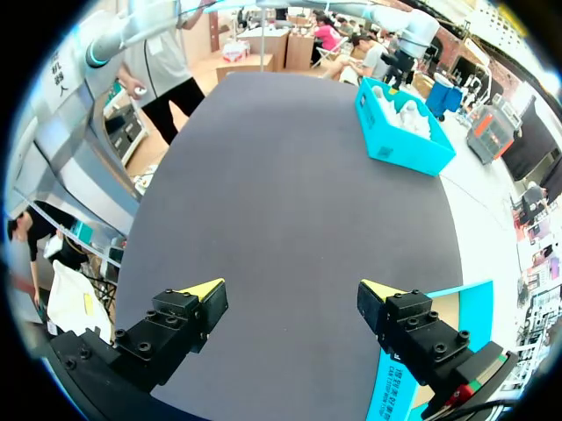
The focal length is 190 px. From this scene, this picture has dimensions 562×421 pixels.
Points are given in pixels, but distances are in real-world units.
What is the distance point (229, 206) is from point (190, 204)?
105mm

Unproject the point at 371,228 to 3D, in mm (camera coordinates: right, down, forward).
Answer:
(189, 31, 417)

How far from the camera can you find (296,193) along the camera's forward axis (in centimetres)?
43.9

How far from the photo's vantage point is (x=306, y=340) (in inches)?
11.82

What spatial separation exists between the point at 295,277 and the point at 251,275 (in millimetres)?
88

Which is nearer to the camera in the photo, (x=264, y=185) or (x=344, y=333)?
(x=344, y=333)

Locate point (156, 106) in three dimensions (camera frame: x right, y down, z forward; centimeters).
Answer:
(-79.4, -63.6, 71.3)

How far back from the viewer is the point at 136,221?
36.3cm

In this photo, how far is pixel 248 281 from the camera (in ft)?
1.122

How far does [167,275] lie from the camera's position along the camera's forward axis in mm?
322

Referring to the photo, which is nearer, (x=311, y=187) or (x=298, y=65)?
(x=311, y=187)

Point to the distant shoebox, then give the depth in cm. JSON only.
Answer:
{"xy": [404, 132], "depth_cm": 40.3}

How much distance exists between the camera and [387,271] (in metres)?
0.373

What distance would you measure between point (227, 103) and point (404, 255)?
782 millimetres

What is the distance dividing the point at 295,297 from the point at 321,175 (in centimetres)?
30.4

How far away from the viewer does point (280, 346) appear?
0.291m

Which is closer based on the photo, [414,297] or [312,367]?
[414,297]

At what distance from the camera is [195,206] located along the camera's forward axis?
0.400 m
